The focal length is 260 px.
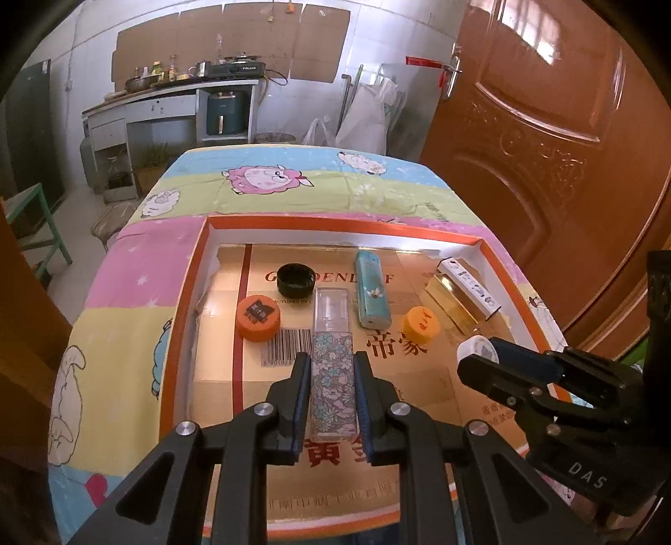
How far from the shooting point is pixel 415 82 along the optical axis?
120.8 centimetres

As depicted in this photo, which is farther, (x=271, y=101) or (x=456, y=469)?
(x=271, y=101)

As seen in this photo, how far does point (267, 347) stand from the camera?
16.1 cm

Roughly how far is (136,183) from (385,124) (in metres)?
1.590

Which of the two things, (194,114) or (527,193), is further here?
(194,114)

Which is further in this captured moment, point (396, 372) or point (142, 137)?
point (142, 137)

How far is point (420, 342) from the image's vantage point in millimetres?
184

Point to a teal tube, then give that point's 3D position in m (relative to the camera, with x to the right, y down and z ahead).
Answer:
(371, 292), at (0.029, 0.000, 0.196)

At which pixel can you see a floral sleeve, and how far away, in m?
(333, 368), 0.112 m

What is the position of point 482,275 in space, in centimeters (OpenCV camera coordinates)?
(17.3, -2.1, 26.2)

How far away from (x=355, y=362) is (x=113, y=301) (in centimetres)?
20.2

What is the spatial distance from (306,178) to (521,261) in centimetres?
55.9

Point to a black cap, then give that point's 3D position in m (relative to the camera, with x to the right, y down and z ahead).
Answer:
(295, 279), at (-0.029, -0.010, 0.199)

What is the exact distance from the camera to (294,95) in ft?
4.630

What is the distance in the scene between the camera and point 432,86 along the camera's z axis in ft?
3.527

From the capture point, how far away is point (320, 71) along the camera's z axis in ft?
4.373

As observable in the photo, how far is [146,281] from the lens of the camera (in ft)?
0.594

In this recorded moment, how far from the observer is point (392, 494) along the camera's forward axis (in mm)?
115

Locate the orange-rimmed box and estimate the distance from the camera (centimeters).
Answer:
(184, 302), 14.7 centimeters

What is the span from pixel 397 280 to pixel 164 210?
27.9cm

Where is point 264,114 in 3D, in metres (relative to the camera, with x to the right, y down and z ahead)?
(-0.486, -1.260, 1.454)
